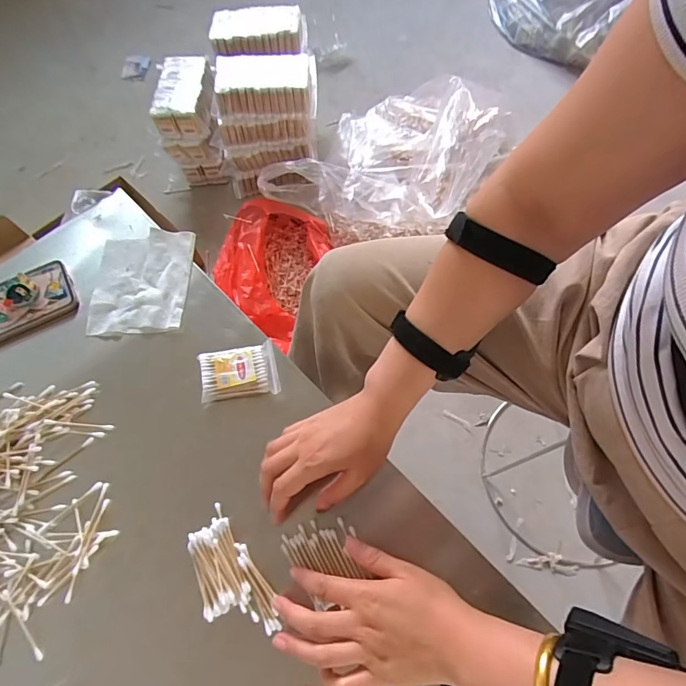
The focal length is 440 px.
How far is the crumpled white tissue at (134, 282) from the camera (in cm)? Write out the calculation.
Edge pixels: (95, 285), (189, 285)
Actual size ≈ 12.0 cm
Size in pixels = 189 - 95 = 94 px
Depth = focal length × actual size / size in pixels = 440 × 12.0 / 94 = 56.2 cm
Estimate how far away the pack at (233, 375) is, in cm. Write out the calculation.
Edge pixels: (200, 377), (276, 366)
Actual size ≈ 8.9 cm
Size in pixels = √((276 - 200)² + (377 - 366)²) = 77 px
Depth = focal length × actual size / size in pixels = 440 × 8.9 / 77 = 50.9 cm
